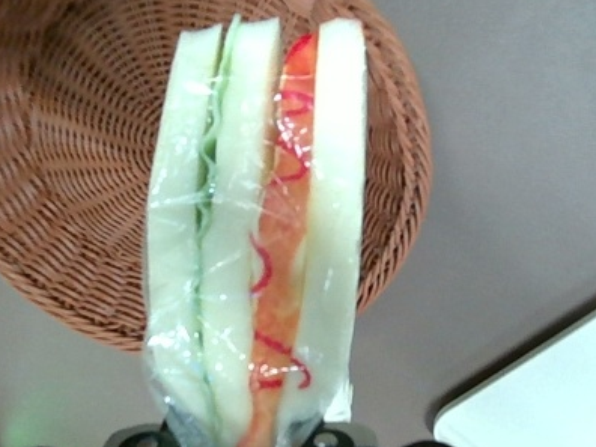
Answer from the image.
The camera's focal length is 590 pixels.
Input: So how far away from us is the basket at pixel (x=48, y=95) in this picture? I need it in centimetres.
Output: That's 36.9 cm.
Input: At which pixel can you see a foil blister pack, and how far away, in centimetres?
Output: No foil blister pack in view, so I can't say.
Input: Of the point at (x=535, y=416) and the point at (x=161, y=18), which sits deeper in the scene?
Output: the point at (x=535, y=416)
